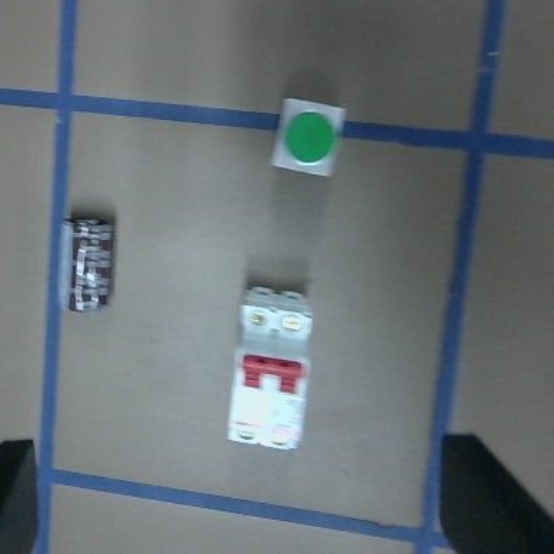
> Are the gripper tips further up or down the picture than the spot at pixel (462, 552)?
Up.
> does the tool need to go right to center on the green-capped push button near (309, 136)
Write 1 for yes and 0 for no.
1
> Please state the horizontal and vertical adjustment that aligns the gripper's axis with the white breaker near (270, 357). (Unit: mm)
35 mm to the right / 39 mm down.
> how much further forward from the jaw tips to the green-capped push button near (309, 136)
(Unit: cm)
19.5 cm.
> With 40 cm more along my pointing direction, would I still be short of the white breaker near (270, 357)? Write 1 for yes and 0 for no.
0
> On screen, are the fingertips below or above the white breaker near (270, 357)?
Below.
